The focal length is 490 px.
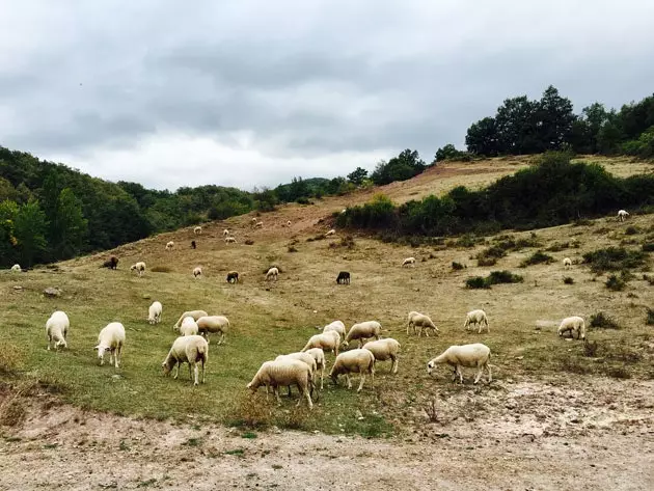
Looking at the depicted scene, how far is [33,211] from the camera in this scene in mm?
64375

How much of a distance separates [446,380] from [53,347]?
472 inches

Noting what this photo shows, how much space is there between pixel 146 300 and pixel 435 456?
67.3 feet

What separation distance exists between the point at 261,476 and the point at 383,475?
2150 mm

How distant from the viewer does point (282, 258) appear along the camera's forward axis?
43.5 meters

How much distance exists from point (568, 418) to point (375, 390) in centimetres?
484

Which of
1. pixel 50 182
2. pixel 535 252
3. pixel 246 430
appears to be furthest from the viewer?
pixel 50 182

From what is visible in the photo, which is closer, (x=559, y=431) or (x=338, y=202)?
(x=559, y=431)

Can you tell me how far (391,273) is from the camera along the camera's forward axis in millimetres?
37500

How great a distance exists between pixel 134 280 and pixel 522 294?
22.9 meters

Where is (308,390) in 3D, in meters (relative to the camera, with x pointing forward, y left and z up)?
(12.44, 0.46, -3.67)

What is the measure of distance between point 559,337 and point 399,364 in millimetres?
7258

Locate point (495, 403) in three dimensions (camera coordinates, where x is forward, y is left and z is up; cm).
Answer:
(1298, -445, -416)

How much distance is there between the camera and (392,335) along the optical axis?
2189cm

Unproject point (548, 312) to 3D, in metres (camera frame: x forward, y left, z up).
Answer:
(23.55, -10.60, -3.23)

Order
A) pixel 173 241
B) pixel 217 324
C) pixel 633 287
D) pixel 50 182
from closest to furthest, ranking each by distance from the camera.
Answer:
pixel 217 324
pixel 633 287
pixel 173 241
pixel 50 182

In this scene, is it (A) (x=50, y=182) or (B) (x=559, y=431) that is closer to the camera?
(B) (x=559, y=431)

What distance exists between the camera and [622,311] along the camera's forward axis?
22.1 m

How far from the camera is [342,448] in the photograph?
992 centimetres

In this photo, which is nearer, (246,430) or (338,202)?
(246,430)

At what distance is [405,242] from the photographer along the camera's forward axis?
1891 inches

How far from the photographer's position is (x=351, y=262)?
4222cm

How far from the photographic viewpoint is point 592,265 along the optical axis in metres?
30.7
